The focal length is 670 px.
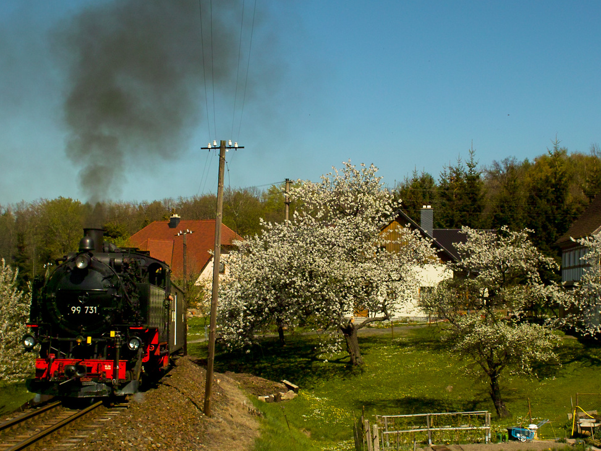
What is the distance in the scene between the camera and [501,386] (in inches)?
1200

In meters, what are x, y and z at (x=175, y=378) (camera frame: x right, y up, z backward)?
(-4.28, -5.25, -23.58)

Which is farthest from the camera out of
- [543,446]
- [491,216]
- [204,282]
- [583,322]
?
[491,216]

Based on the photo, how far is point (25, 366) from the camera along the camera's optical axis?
105 feet

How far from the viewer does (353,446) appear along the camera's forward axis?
22.0 m

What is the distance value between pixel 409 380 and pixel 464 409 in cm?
574

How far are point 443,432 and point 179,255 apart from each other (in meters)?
50.2

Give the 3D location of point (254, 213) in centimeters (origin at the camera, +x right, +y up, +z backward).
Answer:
(-537, 146, -7964)

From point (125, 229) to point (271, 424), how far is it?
18857mm

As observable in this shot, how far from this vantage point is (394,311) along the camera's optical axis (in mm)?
35808

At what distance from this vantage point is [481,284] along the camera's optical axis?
31297mm

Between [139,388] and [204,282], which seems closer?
[139,388]

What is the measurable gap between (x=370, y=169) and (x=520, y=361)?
16.8 metres

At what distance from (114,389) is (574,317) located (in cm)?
2742

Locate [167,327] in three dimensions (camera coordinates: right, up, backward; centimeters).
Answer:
(-409, -315, -2119)

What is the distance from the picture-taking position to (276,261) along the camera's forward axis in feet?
114

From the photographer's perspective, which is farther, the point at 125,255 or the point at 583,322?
the point at 583,322

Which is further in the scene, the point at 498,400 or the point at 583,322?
the point at 583,322

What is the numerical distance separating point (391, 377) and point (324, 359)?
5.18 metres

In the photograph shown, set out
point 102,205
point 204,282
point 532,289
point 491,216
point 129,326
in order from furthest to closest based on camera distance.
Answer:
point 491,216, point 204,282, point 532,289, point 102,205, point 129,326

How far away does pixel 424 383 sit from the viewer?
3135cm

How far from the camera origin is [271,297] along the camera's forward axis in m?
34.9

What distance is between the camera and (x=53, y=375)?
1614cm
